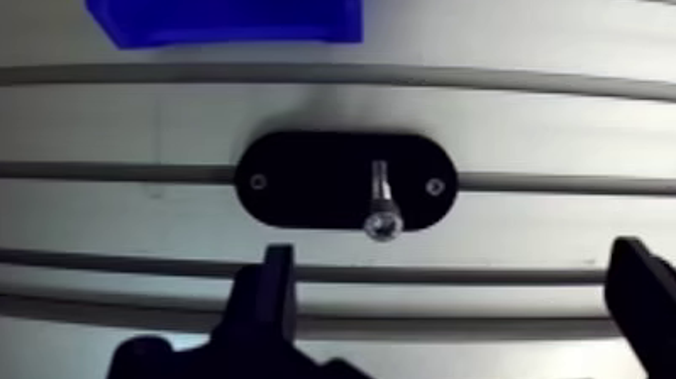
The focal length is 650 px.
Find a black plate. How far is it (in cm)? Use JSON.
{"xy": [295, 180], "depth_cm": 29.6}
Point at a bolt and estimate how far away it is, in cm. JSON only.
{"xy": [378, 200], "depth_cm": 26.9}
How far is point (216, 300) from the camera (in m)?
0.335
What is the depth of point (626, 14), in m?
0.288
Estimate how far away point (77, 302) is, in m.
0.334
